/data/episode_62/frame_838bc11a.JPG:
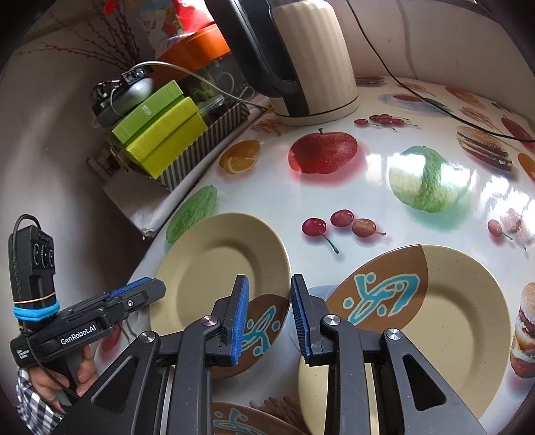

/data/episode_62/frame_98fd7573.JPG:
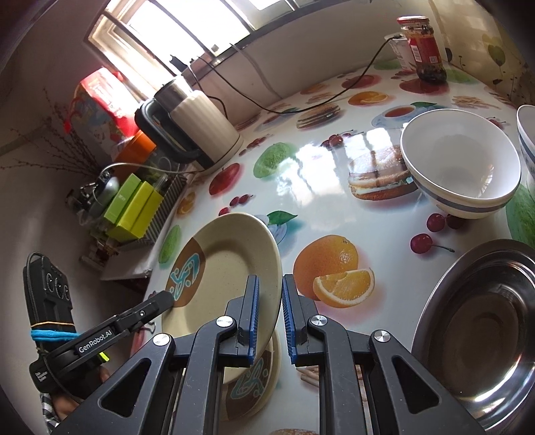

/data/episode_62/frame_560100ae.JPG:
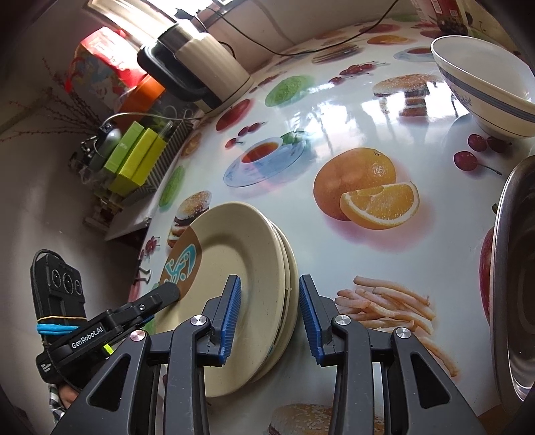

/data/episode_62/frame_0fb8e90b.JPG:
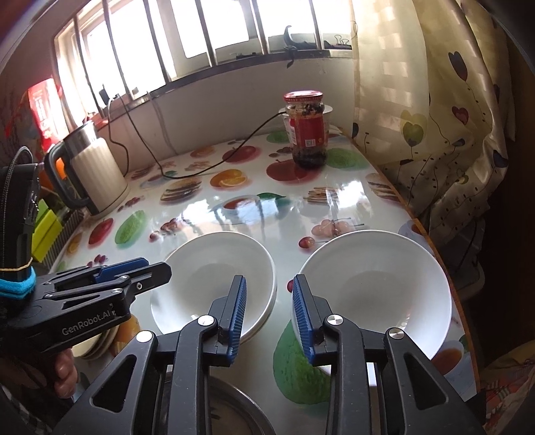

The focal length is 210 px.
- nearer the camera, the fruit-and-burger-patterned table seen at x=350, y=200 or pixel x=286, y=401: pixel x=286, y=401
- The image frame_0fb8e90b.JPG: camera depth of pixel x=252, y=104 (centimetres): 48
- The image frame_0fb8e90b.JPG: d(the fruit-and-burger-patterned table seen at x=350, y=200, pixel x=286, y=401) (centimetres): 26
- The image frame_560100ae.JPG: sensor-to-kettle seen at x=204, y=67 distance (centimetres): 30
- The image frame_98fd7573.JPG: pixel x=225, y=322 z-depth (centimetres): 8
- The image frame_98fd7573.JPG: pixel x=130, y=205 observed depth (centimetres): 46
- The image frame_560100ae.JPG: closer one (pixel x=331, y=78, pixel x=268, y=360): pixel x=268, y=360
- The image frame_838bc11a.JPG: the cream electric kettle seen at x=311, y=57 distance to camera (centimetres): 18
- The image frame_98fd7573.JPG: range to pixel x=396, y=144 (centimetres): 20
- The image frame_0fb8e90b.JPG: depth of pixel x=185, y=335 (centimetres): 7
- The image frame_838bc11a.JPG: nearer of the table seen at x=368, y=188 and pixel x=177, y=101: table seen at x=368, y=188
